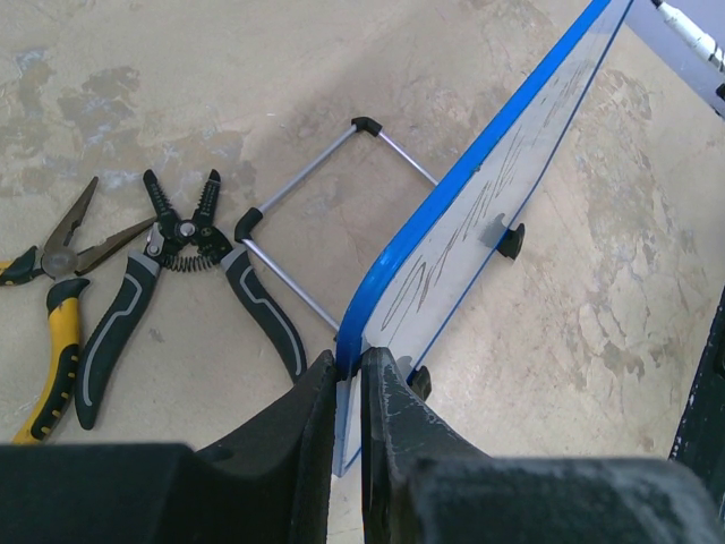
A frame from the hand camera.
- Let me know whether the spot at column 110, row 350 is farther from the camera than 500 mm.
A. No
B. Yes
- A
- Work out how far the spot at column 13, row 396 is from the camera's viewpoint.
A. 266 mm
B. 180 mm
- A
- Compute the depth of the spot at column 68, row 411 in camera coordinates.
A. 540 mm
B. 271 mm
- B
- In this picture, how far from the camera is the spot at column 114, row 53?
A. 181 mm
B. 353 mm
- B
- Where along the depth axis is the spot at column 39, row 65, counting from the camera?
A. 693 mm
B. 332 mm
- B
- Camera-to-spot at column 53, row 427 range?
A. 576 mm
B. 264 mm
C. 121 mm
D. 1259 mm
- B
